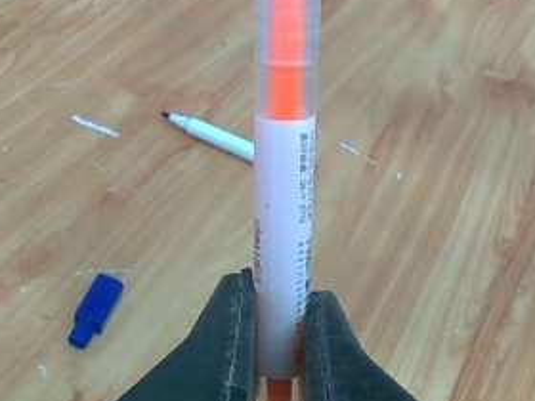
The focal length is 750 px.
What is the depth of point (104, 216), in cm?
36.1
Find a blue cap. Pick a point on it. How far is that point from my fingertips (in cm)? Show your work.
Where the fingertips would meet: at (283, 300), depth: about 14.9 cm
Blue cap: at (94, 310), depth: about 31.8 cm
Ahead = object depth - fingertip depth = 31.8 - 14.9 = 16.9 cm
Right of the fingertips: about -8.1 cm
Down from the fingertips: about 2.5 cm
Distance = sqrt(ahead^2 + right^2 + down^2) = sqrt(16.9^2 + (-8.1)^2 + 2.5^2) = 18.9 cm
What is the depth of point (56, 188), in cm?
36.4
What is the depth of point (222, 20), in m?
0.47
